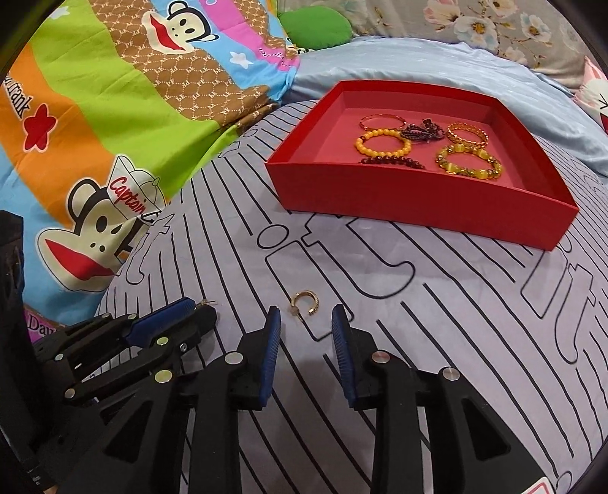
Question: What is the depth value of the surface at column 192, row 252 in centimeters?
Answer: 20.0 cm

Question: How much further away from here is the red tray near column 418, row 201 than the striped grey cloth near column 456, row 323 in centimeters?
Answer: 2.5 cm

Question: The surface at column 317, row 263 is it farther from camera than the surface at column 205, row 191? Yes or no?
Answer: No

Question: Depth reading at the surface at column 261, row 366 in centimeters?
Answer: 7.7 cm

Question: How far is the surface at column 375, row 204 from where the picture was taken in centimeters?
Answer: 15.8 cm

Question: camera to the surface at column 138, row 213 distance pls
[centimeters]
Answer: 29.9 cm

Question: How far is the surface at column 298, row 286 from where the picture was taken in centimeters?
Answer: 15.7 cm

Question: How far are the surface at column 205, row 191 and the striped grey cloth near column 456, row 323 from each other in centimeters?
Answer: 27.6 cm

